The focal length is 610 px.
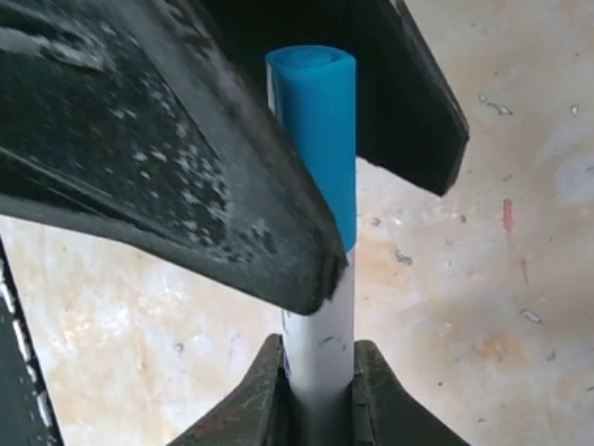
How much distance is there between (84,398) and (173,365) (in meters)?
0.056

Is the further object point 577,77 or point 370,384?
point 577,77

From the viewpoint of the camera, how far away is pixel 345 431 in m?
0.110

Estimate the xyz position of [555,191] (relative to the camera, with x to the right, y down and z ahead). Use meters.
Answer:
(0.073, -0.009, 0.169)

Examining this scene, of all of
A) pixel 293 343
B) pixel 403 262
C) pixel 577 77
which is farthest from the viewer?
pixel 403 262

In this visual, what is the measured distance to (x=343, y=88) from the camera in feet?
0.278

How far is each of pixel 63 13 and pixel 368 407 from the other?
0.071 meters

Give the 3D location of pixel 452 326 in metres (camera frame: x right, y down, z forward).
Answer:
(0.049, 0.032, 0.186)

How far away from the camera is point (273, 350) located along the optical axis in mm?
133

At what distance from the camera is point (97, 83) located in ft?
0.239

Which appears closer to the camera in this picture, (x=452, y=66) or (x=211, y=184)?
(x=211, y=184)

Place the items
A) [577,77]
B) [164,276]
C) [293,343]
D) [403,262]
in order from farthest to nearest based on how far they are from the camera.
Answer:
[164,276]
[403,262]
[577,77]
[293,343]

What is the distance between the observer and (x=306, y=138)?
0.086 m

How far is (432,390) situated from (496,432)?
0.077ft

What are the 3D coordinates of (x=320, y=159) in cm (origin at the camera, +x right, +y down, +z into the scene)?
(0.3, -0.9, 8.8)

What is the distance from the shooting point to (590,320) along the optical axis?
0.166m

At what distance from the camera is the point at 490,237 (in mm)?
179

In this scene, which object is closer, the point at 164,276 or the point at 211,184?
the point at 211,184

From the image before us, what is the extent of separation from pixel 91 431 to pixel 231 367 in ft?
0.287

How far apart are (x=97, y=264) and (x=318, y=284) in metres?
0.213

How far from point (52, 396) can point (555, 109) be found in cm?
24.5

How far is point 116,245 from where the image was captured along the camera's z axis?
0.256 meters

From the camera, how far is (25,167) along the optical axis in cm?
8.6
